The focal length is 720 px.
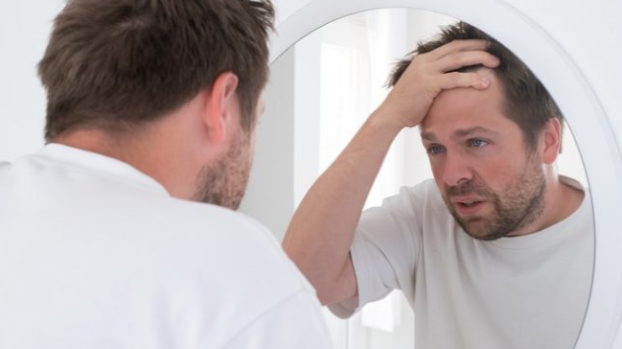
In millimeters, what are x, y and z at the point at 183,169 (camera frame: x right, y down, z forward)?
(-139, -6, 779)

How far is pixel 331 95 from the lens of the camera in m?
1.08

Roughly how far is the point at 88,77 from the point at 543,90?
1.76 ft

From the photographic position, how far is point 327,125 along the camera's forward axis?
108 centimetres

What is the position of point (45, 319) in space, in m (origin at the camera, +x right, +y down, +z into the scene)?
(-0.22, 0.12, 0.59)

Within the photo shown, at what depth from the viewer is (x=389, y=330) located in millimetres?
1008

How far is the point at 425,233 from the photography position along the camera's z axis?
39.6 inches

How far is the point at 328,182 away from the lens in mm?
1040

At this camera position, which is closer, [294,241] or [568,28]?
[568,28]

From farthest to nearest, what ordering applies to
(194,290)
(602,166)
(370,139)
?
(370,139) → (602,166) → (194,290)

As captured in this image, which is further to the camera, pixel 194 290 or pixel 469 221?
pixel 469 221

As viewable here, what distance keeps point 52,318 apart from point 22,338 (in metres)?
0.03

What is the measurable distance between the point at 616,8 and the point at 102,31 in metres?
0.60

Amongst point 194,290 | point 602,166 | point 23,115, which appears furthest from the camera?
point 23,115

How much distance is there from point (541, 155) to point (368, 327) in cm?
35

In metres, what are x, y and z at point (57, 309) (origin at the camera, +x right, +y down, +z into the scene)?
(-0.21, 0.11, 0.59)

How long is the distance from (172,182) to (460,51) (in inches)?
16.6

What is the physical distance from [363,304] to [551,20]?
18.3 inches

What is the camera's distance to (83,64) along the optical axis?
0.75 meters

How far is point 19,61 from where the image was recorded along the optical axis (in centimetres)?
156

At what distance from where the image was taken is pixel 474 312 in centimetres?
95

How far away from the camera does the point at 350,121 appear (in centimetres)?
105
